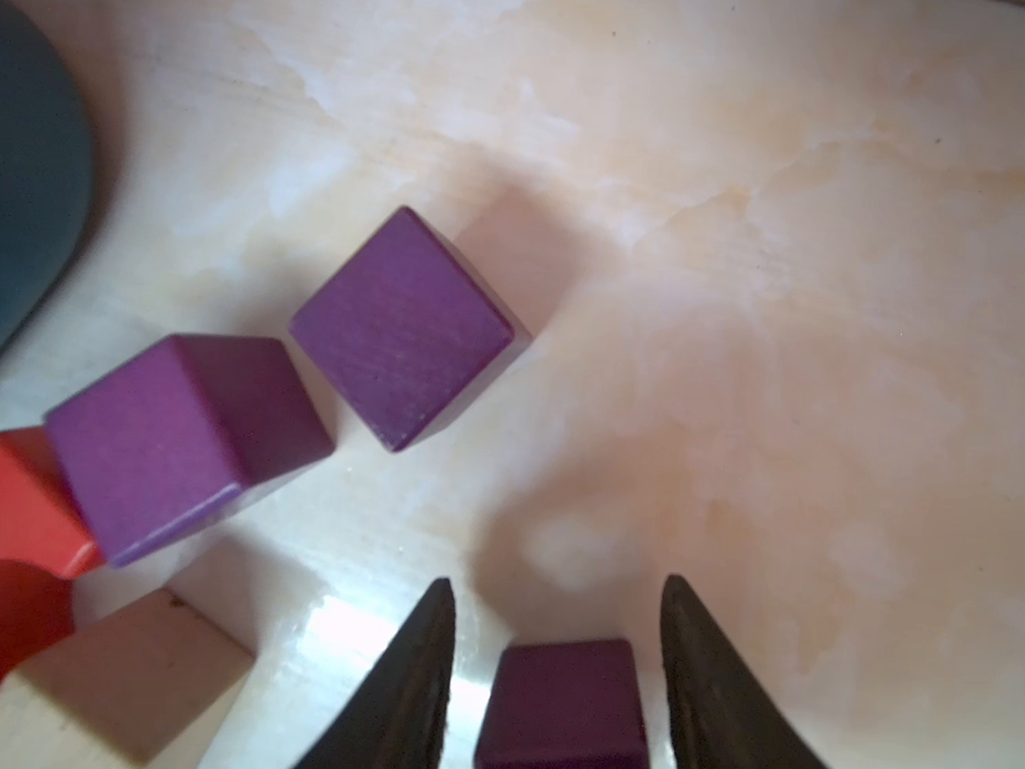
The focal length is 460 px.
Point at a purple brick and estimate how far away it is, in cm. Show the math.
Location: (405, 330)
Edge pixels: (342, 396), (471, 269)
Span in pixels = √((471 - 342)² + (396 - 269)²) = 181 px
Actual span ≈ 3.0 cm
Depth = focal length · actual span / span in pixels = 460 · 3.0 / 181 = 7.6 cm
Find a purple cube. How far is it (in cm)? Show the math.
Location: (195, 428)
Edge pixels: (143, 351), (225, 515)
Span in pixels = √((225 - 143)² + (515 - 351)²) = 183 px
Actual span ≈ 3.0 cm
Depth = focal length · actual span / span in pixels = 460 · 3.0 / 183 = 7.5 cm
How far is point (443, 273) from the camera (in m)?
0.078
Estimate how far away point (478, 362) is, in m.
0.078
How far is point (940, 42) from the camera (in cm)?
10.4
